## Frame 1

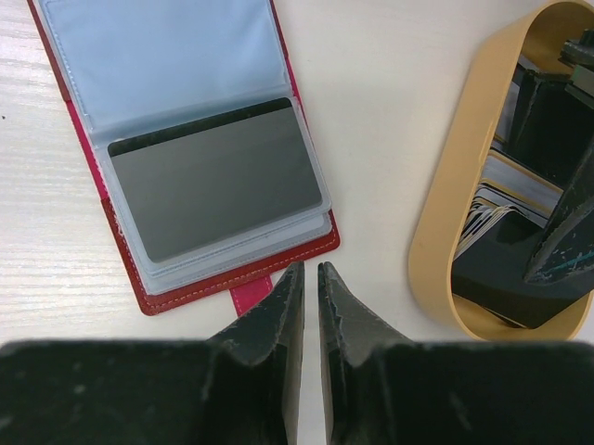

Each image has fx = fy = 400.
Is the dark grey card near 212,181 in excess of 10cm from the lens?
Yes.
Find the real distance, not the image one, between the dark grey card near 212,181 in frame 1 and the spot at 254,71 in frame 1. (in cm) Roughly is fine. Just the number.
6
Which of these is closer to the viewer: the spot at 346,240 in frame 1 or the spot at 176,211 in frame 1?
spot at 176,211 in frame 1
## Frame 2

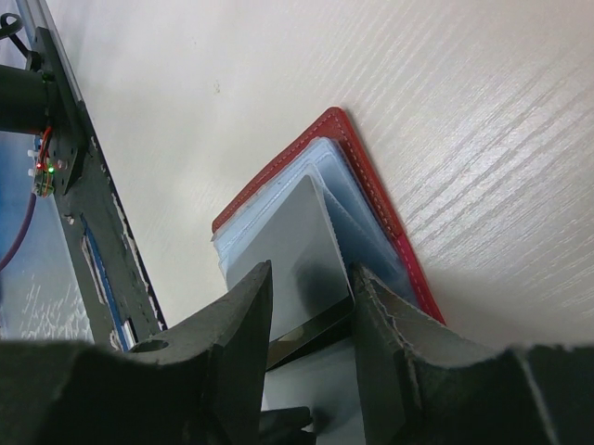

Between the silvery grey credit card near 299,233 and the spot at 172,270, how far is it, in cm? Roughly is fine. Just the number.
14
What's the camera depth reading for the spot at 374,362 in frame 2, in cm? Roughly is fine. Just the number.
9
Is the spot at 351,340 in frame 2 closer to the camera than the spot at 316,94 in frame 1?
Yes.
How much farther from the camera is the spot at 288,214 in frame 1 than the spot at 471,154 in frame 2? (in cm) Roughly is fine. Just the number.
7
